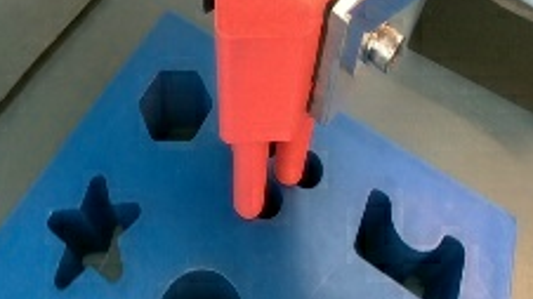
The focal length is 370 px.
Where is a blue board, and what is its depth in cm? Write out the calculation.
Pixel: (380, 286)
Opposite edges: (15, 214), (505, 214)
Size in the image = 505 - 15 = 490 px
Physical size ~ 25.2 cm
Depth = focal length * physical size / size in the image = 370 * 25.2 / 490 = 19.0 cm
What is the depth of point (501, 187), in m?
0.254
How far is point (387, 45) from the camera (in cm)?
11.0
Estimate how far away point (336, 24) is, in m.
0.113
